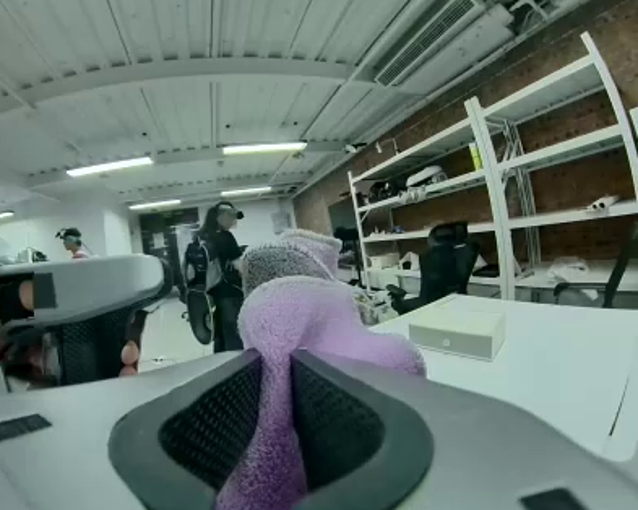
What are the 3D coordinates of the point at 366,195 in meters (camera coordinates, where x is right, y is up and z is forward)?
(0.702, 0.855, 3.530)

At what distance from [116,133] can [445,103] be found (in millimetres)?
4271

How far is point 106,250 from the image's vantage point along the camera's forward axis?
3842 millimetres

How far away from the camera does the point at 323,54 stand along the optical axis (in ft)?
6.606

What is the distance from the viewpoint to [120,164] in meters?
2.458

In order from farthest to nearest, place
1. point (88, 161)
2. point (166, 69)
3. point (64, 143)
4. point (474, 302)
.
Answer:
point (88, 161) > point (64, 143) > point (166, 69) > point (474, 302)

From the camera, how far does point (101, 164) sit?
7.608 ft

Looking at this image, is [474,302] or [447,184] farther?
[447,184]

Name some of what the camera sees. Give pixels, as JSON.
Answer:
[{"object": "cloth", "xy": [276, 424]}]

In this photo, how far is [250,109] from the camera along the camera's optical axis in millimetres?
2785

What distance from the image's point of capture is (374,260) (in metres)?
3.474

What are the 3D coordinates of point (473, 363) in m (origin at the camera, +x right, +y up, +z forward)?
(0.398, -0.278, 0.574)

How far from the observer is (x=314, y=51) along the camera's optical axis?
6.373 feet

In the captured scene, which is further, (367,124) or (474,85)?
(367,124)

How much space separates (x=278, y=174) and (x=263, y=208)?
37.83 inches

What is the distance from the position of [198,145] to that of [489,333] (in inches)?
167.59

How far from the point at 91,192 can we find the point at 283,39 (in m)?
4.793

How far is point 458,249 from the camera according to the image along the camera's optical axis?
1642 millimetres
